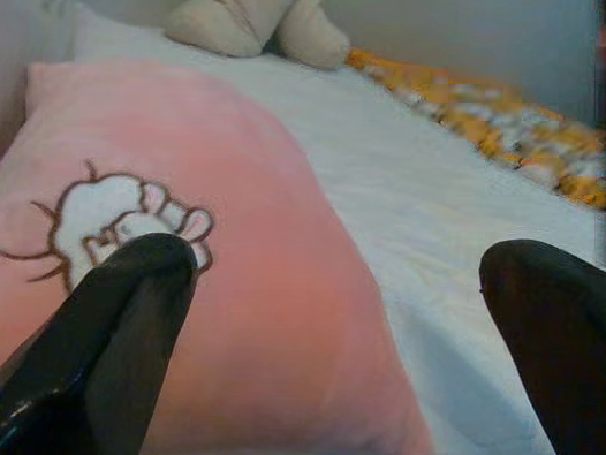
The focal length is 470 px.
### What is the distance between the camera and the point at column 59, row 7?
It's roughly 21.8 inches from the lens.

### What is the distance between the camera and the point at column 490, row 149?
It's roughly 38.0 inches from the lens.

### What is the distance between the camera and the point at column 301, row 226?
It's roughly 10.9 inches from the lens.

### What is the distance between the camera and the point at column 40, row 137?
It's roughly 10.0 inches from the lens.

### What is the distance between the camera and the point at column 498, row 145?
It's roughly 39.8 inches from the lens.

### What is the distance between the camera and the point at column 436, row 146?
It's roughly 36.0 inches from the lens.

